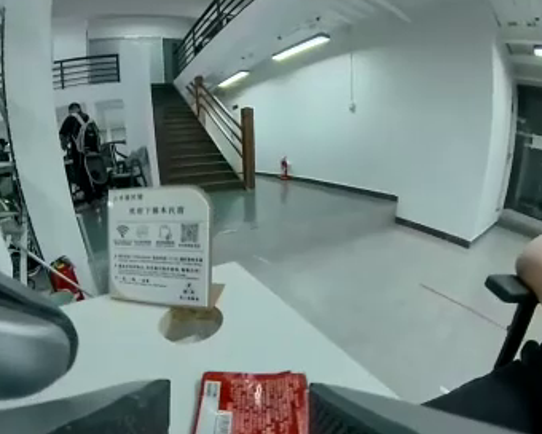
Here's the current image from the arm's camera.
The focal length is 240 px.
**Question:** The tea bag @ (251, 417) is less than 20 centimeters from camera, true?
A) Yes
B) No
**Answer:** A

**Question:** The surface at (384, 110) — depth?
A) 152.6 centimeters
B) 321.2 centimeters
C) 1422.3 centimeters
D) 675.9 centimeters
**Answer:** B

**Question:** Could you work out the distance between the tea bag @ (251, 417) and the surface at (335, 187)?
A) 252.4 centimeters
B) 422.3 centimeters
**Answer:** B

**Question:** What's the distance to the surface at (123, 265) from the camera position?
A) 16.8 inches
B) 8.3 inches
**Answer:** B

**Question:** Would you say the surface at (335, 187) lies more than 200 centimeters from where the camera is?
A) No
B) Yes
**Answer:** B

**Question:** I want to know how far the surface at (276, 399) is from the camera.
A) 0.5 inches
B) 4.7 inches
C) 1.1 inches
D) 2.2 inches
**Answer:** B

